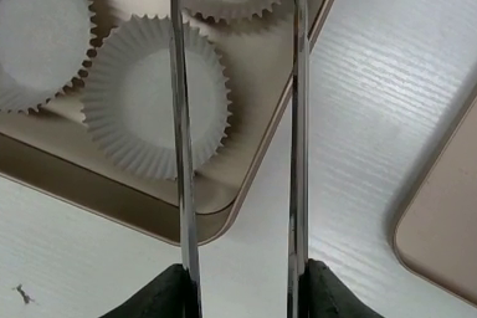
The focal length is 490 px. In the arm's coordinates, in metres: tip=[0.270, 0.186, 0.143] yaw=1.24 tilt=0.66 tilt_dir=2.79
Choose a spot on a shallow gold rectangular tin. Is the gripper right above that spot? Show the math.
Shallow gold rectangular tin: pixel (45, 150)
Spot straight below the gripper: (250, 199)
Gap right in the picture ≈ -0.107 m
Gap up in the picture ≈ 0.028 m
Picture right, in the arm's axes = (cos(yaw), sin(yaw)) = (cos(1.24), sin(1.24)) = (0.325, 0.946)
Picture up, in the arm's axes = (-sin(yaw), cos(yaw)) = (-0.946, 0.325)
Move = gap right × picture right + gap up × picture up = -0.107 × (0.325, 0.946) + 0.028 × (-0.946, 0.325) = (-0.061, -0.092) m
Target = tip + move = (0.270, 0.186) + (-0.061, -0.092) = (0.209, 0.094) m
Length of the move = √((-0.061)² + (-0.092)²) = 0.110 m
Lined up (within 0.02 m)? 0.110 ≥ 0.02, so no
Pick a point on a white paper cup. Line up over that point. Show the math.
White paper cup: pixel (11, 14)
Spot straight below the gripper: (250, 199)
Gap right in the picture ≈ -0.114 m
Gap up in the picture ≈ 0.094 m
Picture right, in the arm's axes = (cos(yaw), sin(yaw)) = (cos(1.24), sin(1.24)) = (0.325, 0.946)
Picture up, in the arm's axes = (-sin(yaw), cos(yaw)) = (-0.946, 0.325)
Move = gap right × picture right + gap up × picture up = -0.114 × (0.325, 0.946) + 0.094 × (-0.946, 0.325) = (-0.126, -0.077) m
Target = tip + move = (0.270, 0.186) + (-0.126, -0.077) = (0.144, 0.109) m
Length of the move = √((-0.126)² + (-0.077)²) = 0.148 m
Lined up before the move (within 0.02 m)? 0.148 ≥ 0.02, so no
